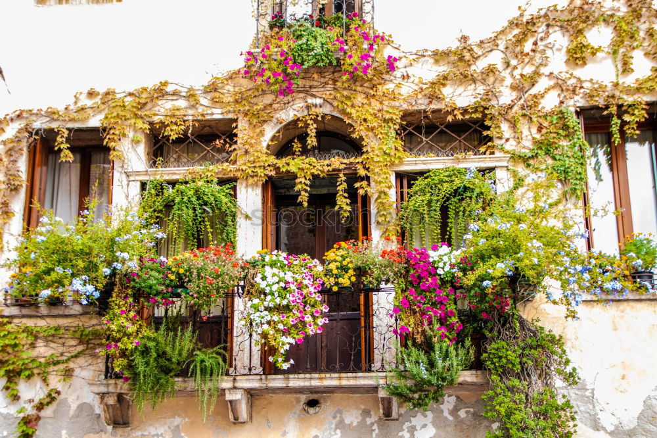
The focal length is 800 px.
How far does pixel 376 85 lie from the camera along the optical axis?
29.0 feet

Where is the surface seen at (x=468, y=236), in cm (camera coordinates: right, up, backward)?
(133, -17, -764)

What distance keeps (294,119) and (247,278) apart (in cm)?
207

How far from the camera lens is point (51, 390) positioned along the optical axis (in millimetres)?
8055

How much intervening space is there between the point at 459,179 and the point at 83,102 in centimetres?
430

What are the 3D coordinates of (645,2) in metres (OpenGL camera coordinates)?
(3.37, 2.29, -8.55)

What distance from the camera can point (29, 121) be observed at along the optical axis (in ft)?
29.6

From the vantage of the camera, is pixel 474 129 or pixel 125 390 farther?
pixel 474 129

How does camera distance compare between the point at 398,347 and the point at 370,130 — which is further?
the point at 370,130

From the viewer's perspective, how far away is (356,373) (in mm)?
7422

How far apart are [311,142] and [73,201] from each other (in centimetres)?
284

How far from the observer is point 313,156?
30.4ft

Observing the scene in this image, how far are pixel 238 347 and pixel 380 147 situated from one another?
2577 millimetres

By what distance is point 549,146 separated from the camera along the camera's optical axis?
835cm

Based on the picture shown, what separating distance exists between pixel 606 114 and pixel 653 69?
651 mm

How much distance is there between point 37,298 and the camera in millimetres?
8156

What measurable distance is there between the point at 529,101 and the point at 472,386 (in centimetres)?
308

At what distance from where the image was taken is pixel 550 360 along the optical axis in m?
7.45

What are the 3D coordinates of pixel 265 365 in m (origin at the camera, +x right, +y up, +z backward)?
(-0.64, -1.48, -8.15)

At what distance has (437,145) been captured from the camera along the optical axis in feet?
29.7
